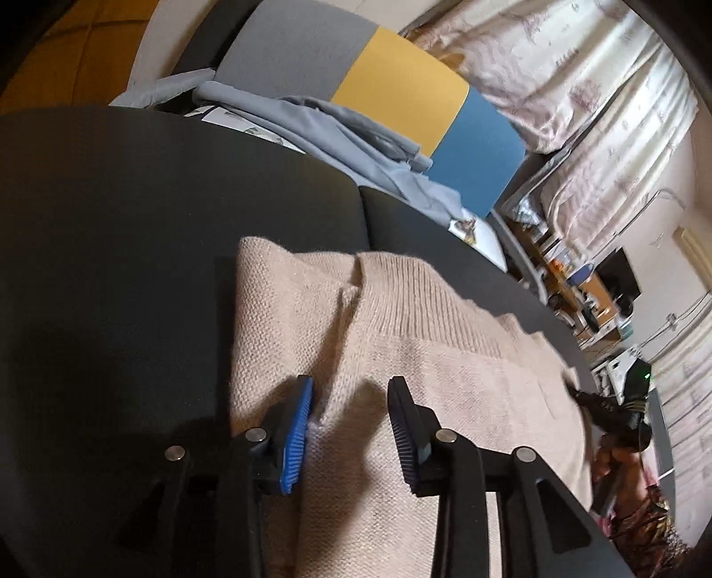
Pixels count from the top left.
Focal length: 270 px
From where this photo was taken, how far away is the point at 297,221 (mm)? Tell me briefly.
Close to 219mm.
What's the camera's distance to the point at 319,256 (mm)? Tell me briefly.
Approximately 195mm.
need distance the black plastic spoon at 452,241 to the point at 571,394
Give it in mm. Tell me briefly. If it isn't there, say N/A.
N/A
